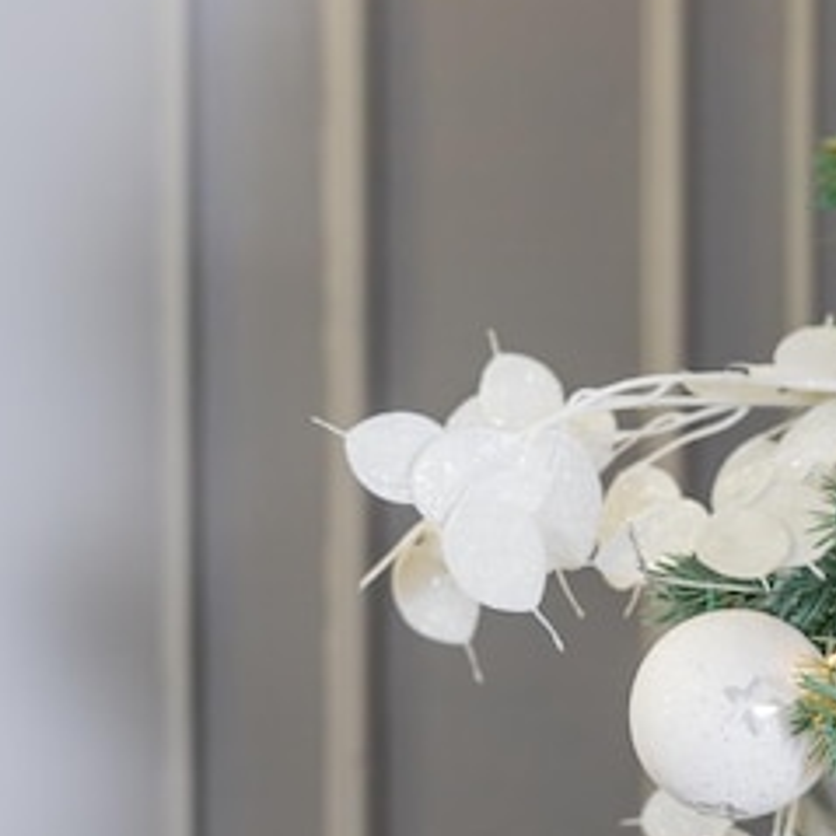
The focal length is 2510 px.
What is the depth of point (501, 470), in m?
0.91
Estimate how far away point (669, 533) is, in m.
0.95
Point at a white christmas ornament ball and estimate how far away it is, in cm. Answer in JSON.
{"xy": [725, 711], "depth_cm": 83.9}
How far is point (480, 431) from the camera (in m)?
0.92
